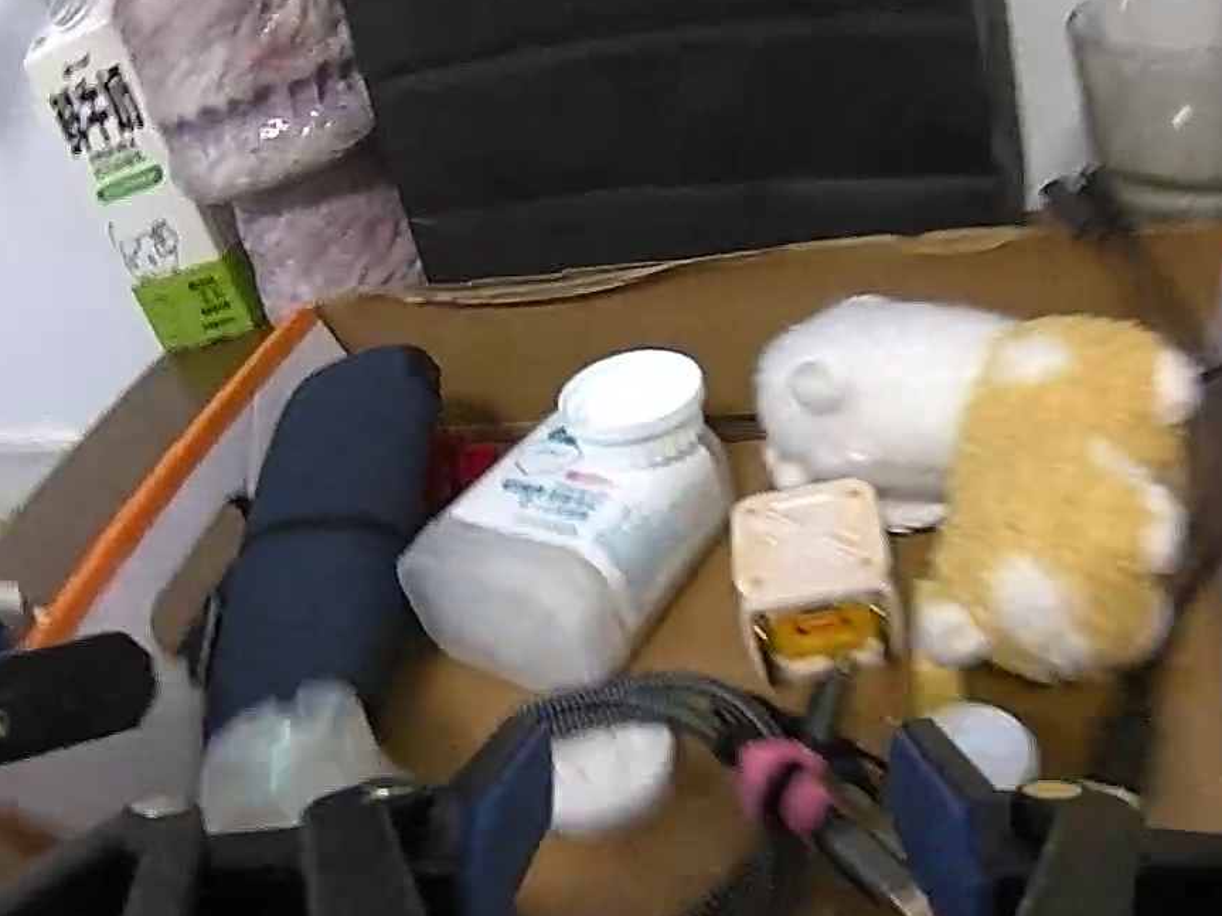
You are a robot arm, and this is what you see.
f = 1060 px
[request] Sweeping across the picture rightward, which of the white pill bottle seen at (581, 527) or the small beige cube seen at (814, 569) gets touched first?
[reply] the white pill bottle
[request] Which word wrongly describes where the small beige cube seen at (814, 569) is relative to the white-and-yellow plush toy, left or right?
[reply] right
